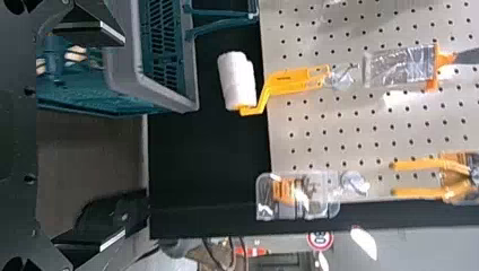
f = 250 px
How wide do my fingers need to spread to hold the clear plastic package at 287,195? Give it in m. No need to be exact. Roughly 0.06 m
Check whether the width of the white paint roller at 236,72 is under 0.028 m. Nope
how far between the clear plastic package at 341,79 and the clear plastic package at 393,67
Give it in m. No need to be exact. Roughly 0.10 m
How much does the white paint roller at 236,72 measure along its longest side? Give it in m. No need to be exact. Roughly 0.08 m
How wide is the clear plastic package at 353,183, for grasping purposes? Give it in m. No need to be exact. Roughly 0.05 m
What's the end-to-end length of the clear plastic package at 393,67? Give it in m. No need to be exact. Roughly 0.09 m
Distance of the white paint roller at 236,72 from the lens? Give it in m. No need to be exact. Roughly 0.35 m
